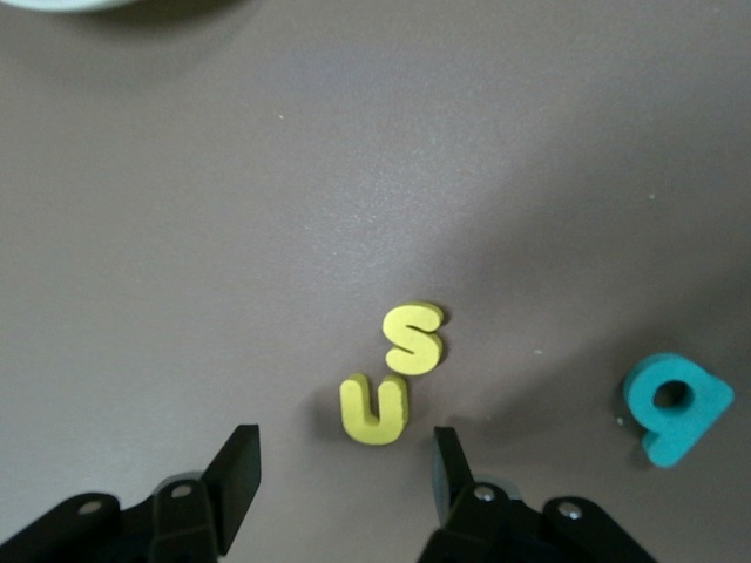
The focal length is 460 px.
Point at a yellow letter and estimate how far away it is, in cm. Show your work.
Pixel: (371, 431)
Endpoints: (342, 408), (407, 408)
Span in the image = 407 − 342 = 65 px
Actual span ≈ 2.5 cm
Distance from the camera = focal length × actual span / span in the image = 460 × 2.5 / 65 = 17.7 cm
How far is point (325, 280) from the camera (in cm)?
17.2
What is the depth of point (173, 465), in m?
0.202
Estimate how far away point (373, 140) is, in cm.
16.1
